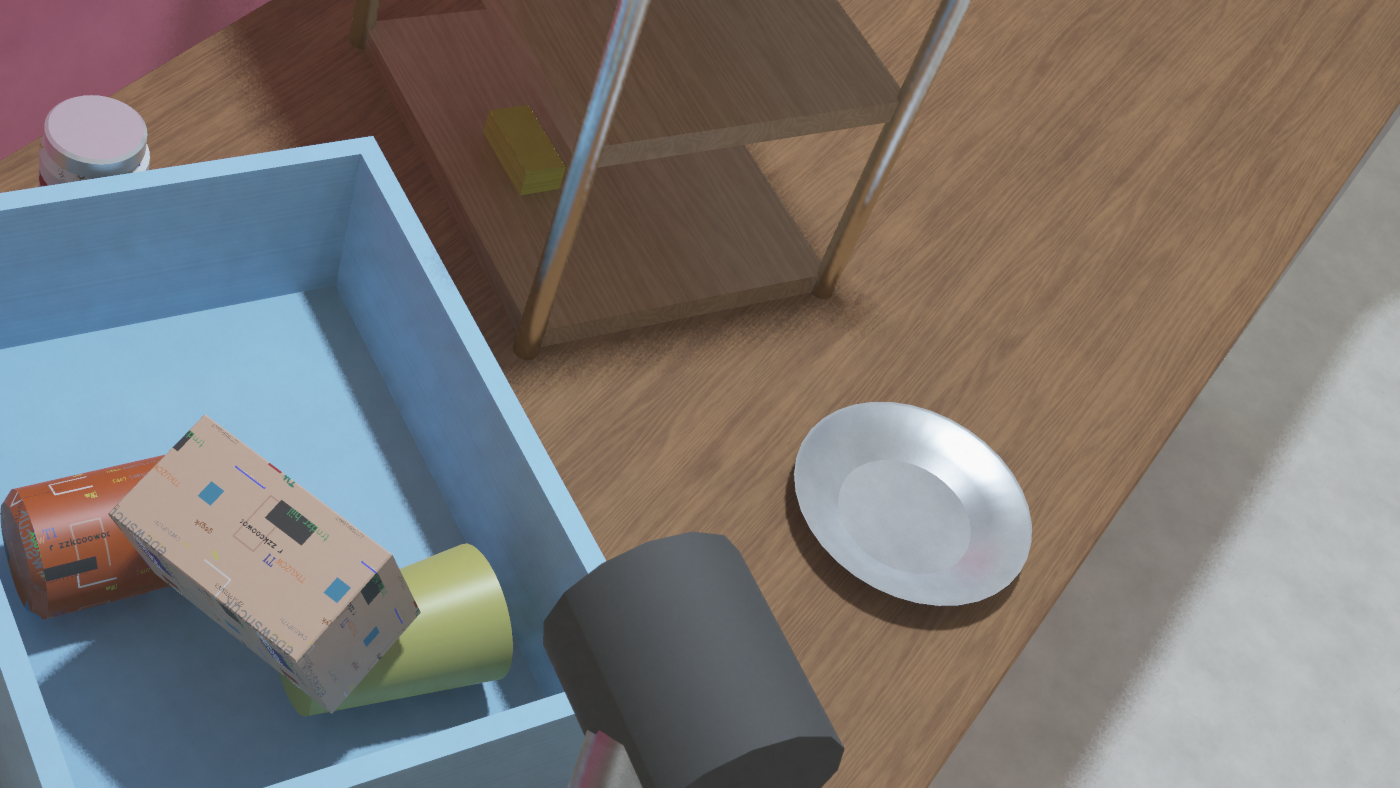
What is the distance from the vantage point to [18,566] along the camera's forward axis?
102.1 cm

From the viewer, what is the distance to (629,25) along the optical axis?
1049 millimetres

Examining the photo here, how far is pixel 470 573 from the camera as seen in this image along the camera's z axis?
1.04 metres

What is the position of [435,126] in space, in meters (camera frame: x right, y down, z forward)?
(-0.182, -0.184, 1.344)

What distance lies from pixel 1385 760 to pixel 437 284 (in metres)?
1.44

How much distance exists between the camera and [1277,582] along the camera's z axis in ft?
7.42

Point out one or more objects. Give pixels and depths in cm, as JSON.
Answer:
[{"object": "block", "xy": [524, 149], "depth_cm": 132.0}]

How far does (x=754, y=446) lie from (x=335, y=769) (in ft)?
1.43

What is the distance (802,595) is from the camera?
3.916ft

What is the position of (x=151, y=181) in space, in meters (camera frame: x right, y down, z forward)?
(-0.310, -0.120, 1.103)

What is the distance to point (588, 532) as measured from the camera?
40.49 inches

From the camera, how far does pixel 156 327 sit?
3.894 feet

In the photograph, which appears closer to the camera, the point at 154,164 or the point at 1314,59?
the point at 154,164

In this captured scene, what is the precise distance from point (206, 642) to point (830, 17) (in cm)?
56.0

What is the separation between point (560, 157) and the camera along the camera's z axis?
135.8 cm

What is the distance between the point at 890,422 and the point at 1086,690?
2.952 feet

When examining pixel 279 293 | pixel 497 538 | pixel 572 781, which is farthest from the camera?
pixel 279 293

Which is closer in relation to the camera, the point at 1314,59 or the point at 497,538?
the point at 497,538
